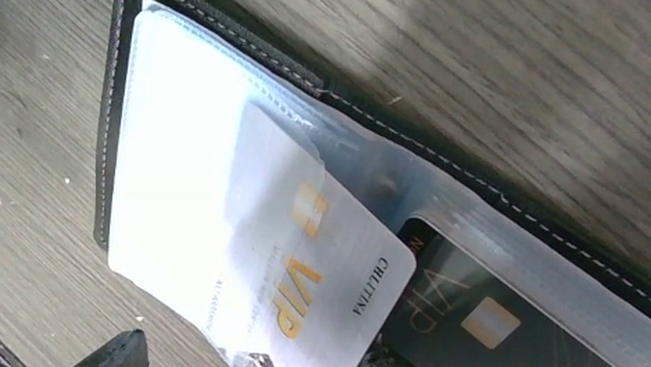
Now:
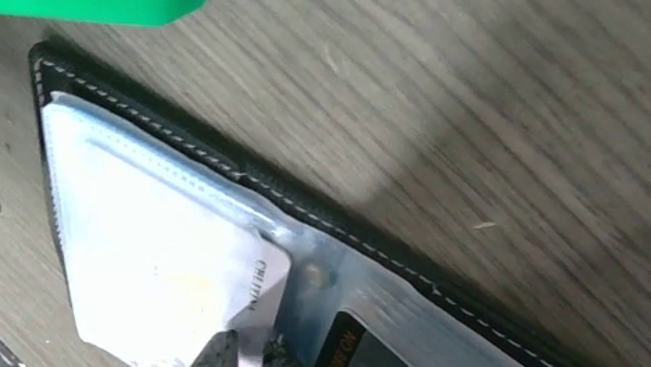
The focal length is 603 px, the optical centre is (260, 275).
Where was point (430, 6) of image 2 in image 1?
out of view
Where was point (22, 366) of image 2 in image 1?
out of view
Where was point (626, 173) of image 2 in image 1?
[480, 26]
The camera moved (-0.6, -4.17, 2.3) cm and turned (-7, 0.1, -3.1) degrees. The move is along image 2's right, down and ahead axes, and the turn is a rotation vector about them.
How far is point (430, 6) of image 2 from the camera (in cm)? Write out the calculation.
Match in image 1: out of view, so can't triangulate
Depth by eye ≈ 8.0 cm
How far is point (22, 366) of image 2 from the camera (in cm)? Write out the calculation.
Match in image 1: out of view, so can't triangulate
Depth by eye ≈ 31.9 cm
